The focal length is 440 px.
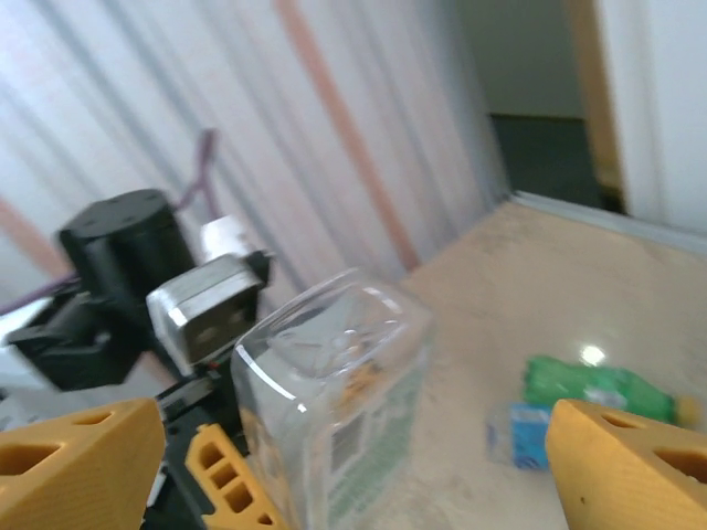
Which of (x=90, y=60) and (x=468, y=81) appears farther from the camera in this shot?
(x=468, y=81)

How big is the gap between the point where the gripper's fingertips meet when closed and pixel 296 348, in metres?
0.046

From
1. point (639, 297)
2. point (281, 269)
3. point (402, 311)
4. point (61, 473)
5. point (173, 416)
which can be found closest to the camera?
point (61, 473)

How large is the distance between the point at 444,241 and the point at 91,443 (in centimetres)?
92.2

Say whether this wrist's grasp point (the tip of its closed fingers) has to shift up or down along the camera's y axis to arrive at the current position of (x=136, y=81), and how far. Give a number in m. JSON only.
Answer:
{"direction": "up", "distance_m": 0.300}

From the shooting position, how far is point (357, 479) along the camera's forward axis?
162 mm

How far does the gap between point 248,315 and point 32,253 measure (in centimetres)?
61.3

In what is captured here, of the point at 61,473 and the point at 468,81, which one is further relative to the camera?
the point at 468,81

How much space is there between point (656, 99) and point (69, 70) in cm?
83.7

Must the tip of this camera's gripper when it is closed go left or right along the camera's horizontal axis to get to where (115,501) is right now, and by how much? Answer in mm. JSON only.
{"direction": "left", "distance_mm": 44}

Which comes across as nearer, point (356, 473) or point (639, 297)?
point (356, 473)

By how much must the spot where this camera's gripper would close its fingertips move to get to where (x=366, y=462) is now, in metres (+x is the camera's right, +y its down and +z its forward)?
(0.005, 0.040, 0.066)

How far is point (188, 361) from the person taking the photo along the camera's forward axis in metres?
0.213

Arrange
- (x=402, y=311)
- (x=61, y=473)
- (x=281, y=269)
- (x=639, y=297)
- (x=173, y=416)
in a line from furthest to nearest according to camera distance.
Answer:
(x=281, y=269) > (x=639, y=297) > (x=173, y=416) > (x=402, y=311) > (x=61, y=473)

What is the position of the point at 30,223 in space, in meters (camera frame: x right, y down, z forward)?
(-0.475, -0.057, 0.639)

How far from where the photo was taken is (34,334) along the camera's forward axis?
0.300 m

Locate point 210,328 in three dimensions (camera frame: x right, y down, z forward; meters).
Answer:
(-0.065, 0.031, 0.200)

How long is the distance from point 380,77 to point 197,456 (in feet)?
2.395

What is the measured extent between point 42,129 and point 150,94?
6.10 inches

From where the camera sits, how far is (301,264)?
83.5 centimetres

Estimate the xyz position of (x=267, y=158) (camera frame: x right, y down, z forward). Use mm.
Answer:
(-143, -179, 748)

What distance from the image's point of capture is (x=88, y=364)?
0.296m

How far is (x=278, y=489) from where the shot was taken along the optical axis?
0.538 ft

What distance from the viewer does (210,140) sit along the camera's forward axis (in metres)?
0.702

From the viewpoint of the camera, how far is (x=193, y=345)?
0.660 feet

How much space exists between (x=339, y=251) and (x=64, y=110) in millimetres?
496

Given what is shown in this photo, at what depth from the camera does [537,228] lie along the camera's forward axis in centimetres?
79.7
